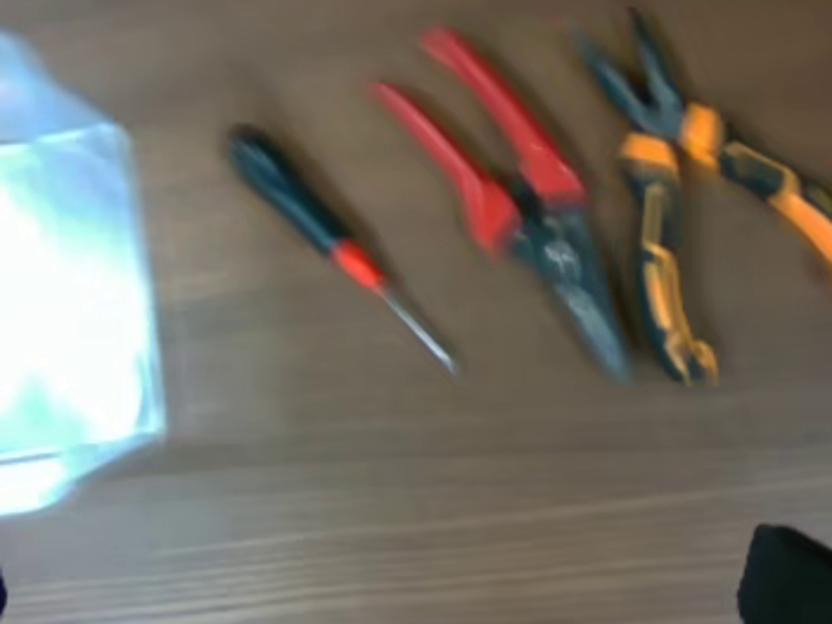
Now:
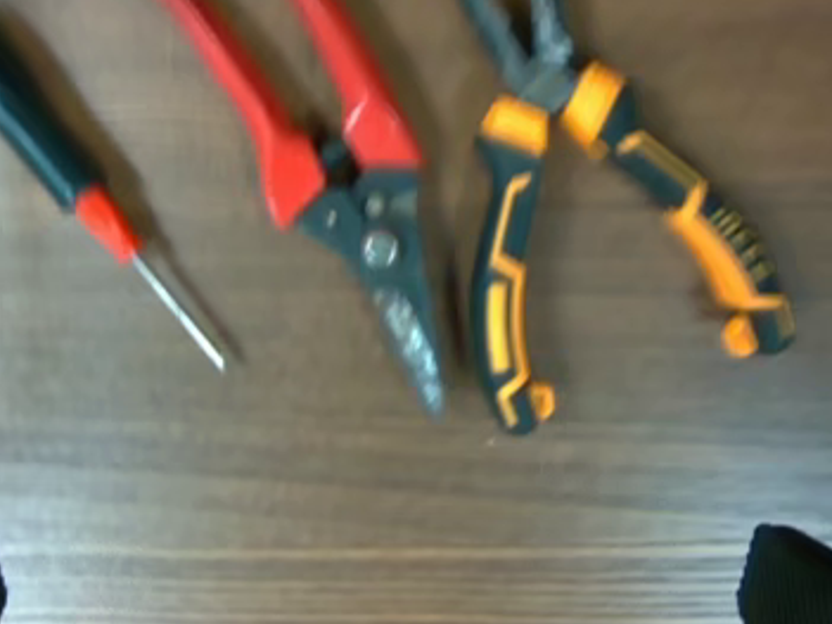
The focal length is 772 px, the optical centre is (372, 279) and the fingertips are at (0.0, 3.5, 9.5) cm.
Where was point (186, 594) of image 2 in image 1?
[427, 563]
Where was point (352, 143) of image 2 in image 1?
[529, 180]
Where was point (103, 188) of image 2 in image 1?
[352, 240]
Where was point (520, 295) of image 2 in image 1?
[670, 274]
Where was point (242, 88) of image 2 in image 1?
[448, 153]
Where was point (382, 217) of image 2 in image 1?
[557, 229]
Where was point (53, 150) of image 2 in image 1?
[317, 216]
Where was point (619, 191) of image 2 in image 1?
[733, 193]
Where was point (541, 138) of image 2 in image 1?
[666, 157]
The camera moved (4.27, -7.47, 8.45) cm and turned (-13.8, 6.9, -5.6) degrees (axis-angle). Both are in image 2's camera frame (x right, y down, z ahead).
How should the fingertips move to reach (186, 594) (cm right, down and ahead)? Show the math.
In image 1: (427, 563)
Lens distortion: small
With the camera's turn undone = (427, 563) rotated by (13.8, -6.9, 5.6) degrees = (316, 365)
Shift in y = 365 − 594 = -229 px
Pixels from centre = 365 − 279 = 86 px
Depth = (focal length × move down − pixels from centre × move ahead) ÷ shift = (772 × (-7.47) − 86 × 8.45) ÷ (-229) = (-5766.84 − 726.7) ÷ (-229) = -6493.54 ÷ (-229) = 28.4 cm
Right of the camera = (x − centre x) × depth ÷ focal length = (186 − 372) × 28.4 ÷ 772 = -6.8 cm
Down from the camera = (y − centre y) × depth ÷ focal length = (594 − 279) × 28.4 ÷ 772 = 11.6 cm
From the fingertips = (right, down, depth) − fingertips = (-6.8, 11.6, 28.4) − (0.0, 3.5, 9.5) = (-6.8, 8.1, 18.9) cm
If I closed now, would that point be between the fingertips? no
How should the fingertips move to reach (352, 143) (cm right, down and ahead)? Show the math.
In image 1: (529, 180)
Lens distortion: small
With the camera's turn undone = (529, 180) rotated by (13.8, -6.9, 5.6) degrees = (459, -3)
Shift in y = -3 − 143 = -146 px
Pixels from centre = -3 − 279 = -282 px
Depth = (focal length × move down − pixels from centre × move ahead) ÷ shift = (772 × (-7.47) − (-282) × 8.45) ÷ (-146) = (-5766.84 − (-2382.9)) ÷ (-146) = -3383.94 ÷ (-146) = 23.2 cm
Right of the camera = (x − centre x) × depth ÷ focal length = (352 − 372) × 23.2 ÷ 772 = -0.6 cm
Down from the camera = (y − centre y) × depth ÷ focal length = (143 − 279) × 23.2 ÷ 772 = -4.1 cm
From the fingertips = (right, down, depth) − fingertips = (-0.6, -4.1, 23.2) − (0.0, 3.5, 9.5) = (-0.6, -7.6, 13.7) cm
If I closed now, would that point be between the fingertips? no
